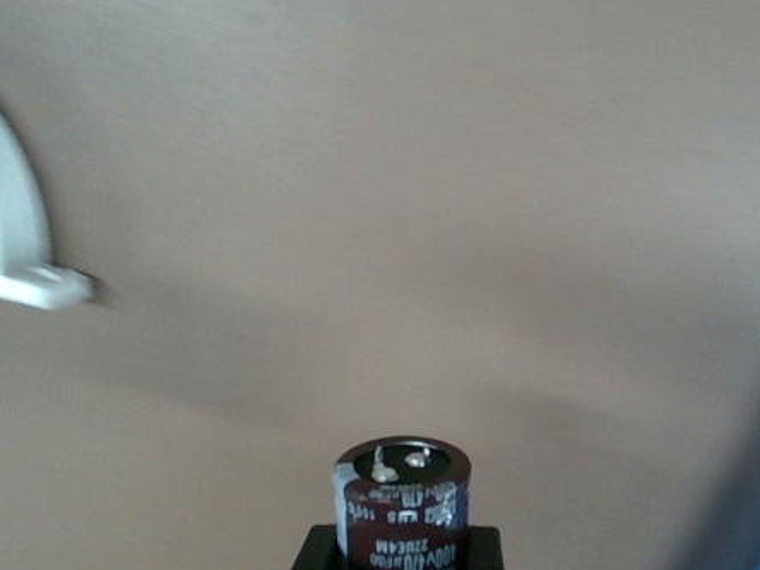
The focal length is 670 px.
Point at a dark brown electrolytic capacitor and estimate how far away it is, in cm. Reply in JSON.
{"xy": [401, 545], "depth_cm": 13.5}
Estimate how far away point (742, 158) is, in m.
0.238
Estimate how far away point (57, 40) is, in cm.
22.7
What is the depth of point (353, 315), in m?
0.254
